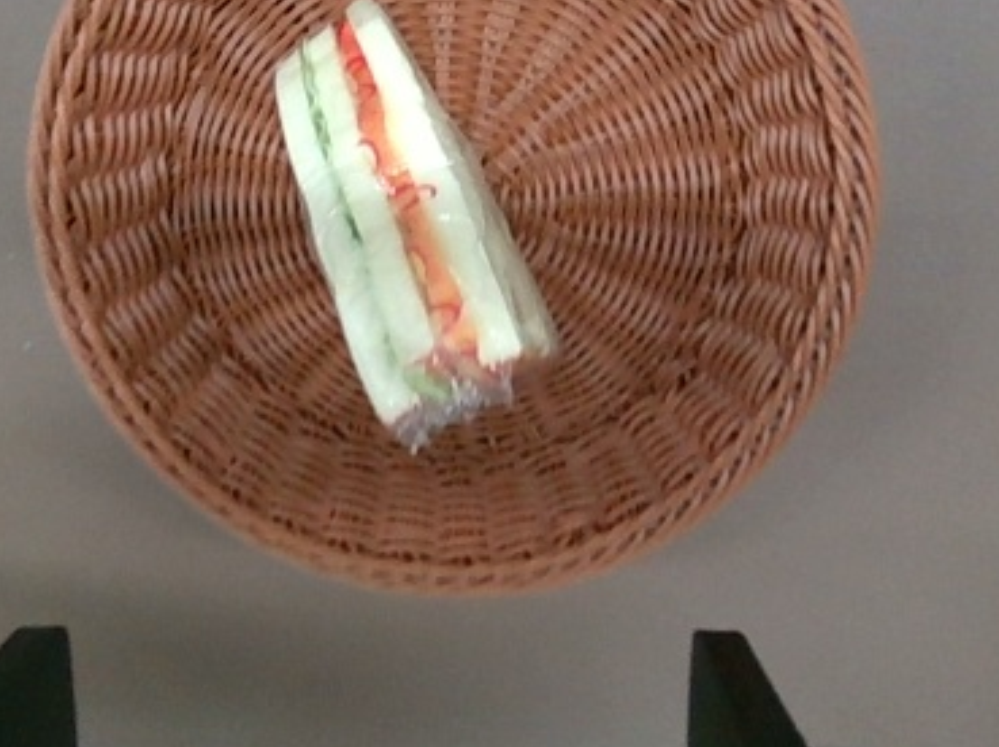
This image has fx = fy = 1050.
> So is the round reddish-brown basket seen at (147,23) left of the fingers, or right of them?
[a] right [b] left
b
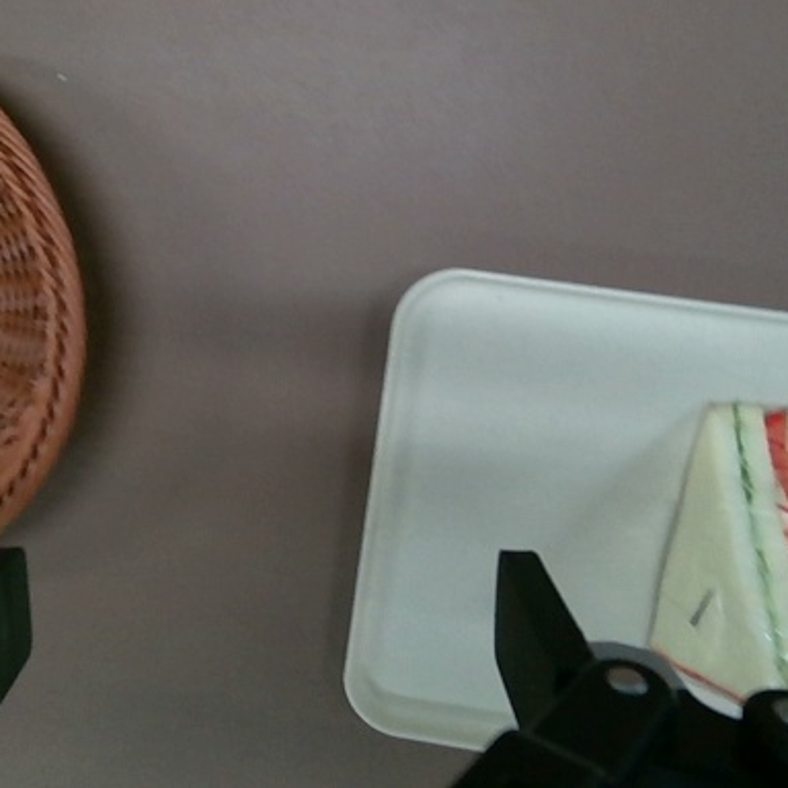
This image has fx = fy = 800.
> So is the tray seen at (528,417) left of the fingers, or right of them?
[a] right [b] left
a
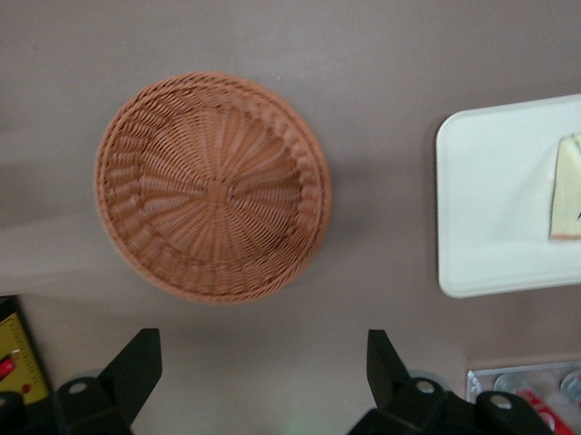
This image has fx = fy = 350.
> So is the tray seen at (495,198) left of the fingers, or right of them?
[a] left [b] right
b
